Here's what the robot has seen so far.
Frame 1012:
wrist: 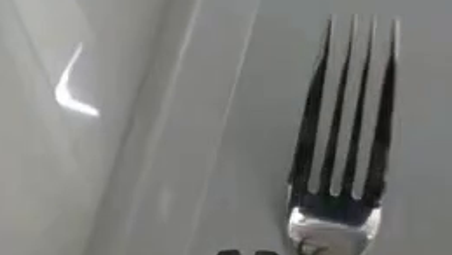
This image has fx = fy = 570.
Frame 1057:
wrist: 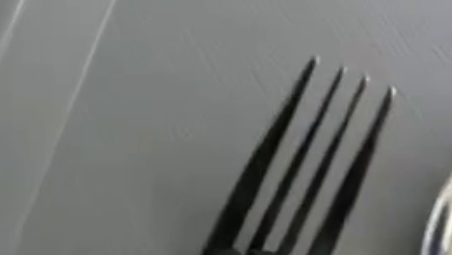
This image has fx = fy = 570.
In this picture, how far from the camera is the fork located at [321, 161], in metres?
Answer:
0.130
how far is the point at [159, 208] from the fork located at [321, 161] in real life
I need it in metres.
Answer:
0.039
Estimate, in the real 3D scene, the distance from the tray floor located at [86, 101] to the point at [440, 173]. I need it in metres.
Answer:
0.083
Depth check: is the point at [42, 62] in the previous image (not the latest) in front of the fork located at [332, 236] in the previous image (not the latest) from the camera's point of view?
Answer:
No.
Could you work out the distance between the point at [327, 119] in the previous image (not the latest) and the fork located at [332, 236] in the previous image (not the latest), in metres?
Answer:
0.034
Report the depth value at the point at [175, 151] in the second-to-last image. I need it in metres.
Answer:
0.166
